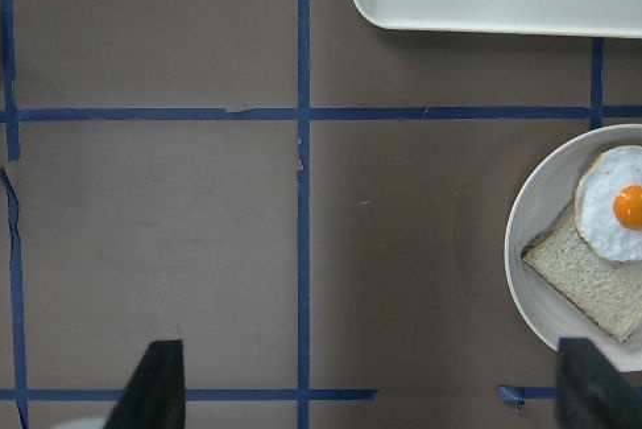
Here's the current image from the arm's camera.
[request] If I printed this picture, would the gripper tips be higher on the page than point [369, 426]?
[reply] yes
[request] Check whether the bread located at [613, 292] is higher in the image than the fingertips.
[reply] yes
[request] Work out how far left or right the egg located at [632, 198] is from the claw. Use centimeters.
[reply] 23.1 centimeters to the right
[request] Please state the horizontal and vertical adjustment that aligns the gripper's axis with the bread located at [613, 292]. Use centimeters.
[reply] 22.5 centimeters to the right, 10.6 centimeters down
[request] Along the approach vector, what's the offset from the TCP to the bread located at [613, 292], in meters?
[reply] about 0.326 meters
